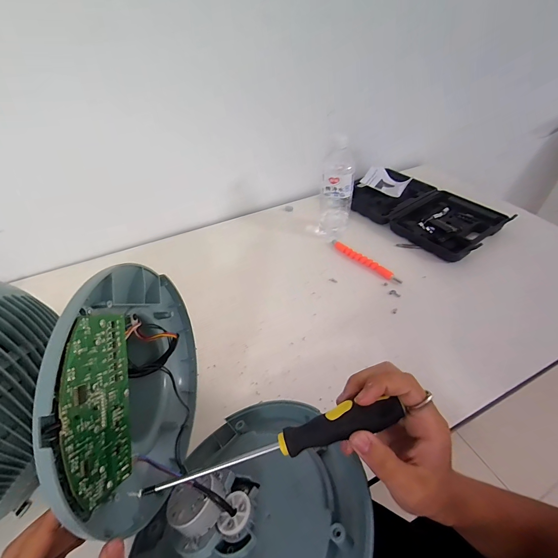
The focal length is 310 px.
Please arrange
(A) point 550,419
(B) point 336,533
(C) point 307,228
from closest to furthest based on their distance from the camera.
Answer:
1. (B) point 336,533
2. (C) point 307,228
3. (A) point 550,419

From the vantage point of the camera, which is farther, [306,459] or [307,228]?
[307,228]

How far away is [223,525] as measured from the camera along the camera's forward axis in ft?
0.894

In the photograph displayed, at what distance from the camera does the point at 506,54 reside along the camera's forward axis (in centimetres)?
69.3

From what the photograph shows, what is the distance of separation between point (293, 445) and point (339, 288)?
36.1 centimetres

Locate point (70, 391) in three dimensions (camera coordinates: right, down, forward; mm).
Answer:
(-148, 80, 220)

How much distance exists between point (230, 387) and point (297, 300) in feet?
0.638

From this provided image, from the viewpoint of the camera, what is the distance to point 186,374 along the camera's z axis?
0.433 meters

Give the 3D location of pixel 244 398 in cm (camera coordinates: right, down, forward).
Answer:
(-4.8, 16.7, 43.1)

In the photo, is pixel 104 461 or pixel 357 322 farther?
pixel 357 322

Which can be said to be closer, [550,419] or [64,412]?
[64,412]

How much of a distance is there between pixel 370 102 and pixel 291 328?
0.890 meters

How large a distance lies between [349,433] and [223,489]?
144 mm

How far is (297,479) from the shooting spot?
29.0cm

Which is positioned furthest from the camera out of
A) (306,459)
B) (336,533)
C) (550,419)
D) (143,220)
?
(550,419)

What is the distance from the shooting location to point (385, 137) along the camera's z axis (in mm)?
1001

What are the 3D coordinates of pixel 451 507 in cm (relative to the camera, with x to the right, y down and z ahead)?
(15.1, 20.0, 27.1)

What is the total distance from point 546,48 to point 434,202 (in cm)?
31.6

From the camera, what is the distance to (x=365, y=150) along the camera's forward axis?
3.506 feet

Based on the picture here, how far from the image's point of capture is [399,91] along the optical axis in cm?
99.5

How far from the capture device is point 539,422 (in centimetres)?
120.9

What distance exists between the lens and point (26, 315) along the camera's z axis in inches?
12.06

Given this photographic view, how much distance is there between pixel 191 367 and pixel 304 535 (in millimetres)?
250
